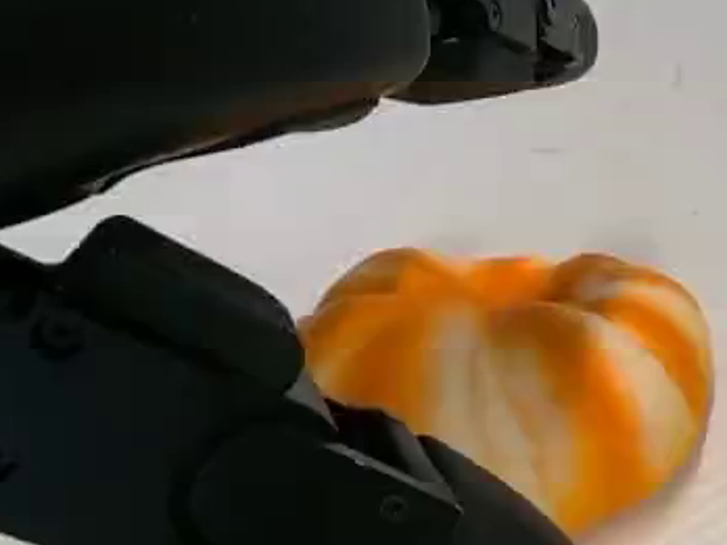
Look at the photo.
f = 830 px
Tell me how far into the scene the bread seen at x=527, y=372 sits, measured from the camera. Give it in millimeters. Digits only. 171
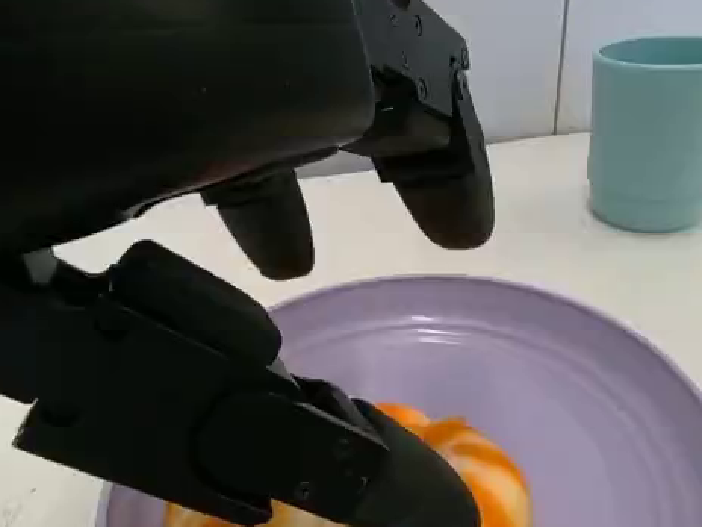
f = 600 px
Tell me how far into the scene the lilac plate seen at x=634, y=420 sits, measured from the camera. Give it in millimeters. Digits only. 210
